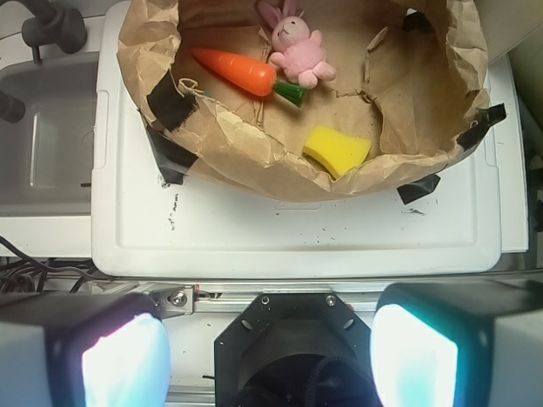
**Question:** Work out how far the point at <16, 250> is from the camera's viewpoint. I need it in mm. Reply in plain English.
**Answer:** In this image, the depth of the point at <16, 250> is roughly 274 mm.

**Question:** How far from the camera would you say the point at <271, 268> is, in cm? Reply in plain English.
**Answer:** The point at <271, 268> has a depth from the camera of 27.6 cm.

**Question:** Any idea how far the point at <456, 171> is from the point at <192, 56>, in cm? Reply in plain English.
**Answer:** The point at <192, 56> lies at a distance from the point at <456, 171> of about 29.3 cm.

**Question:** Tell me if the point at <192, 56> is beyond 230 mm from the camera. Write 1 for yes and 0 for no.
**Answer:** 1

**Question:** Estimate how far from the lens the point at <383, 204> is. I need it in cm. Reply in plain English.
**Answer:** Relative to the camera, the point at <383, 204> sits at a depth of 28.4 cm.

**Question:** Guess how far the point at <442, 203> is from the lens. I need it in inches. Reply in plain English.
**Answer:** The point at <442, 203> has a depth from the camera of 11.2 in.

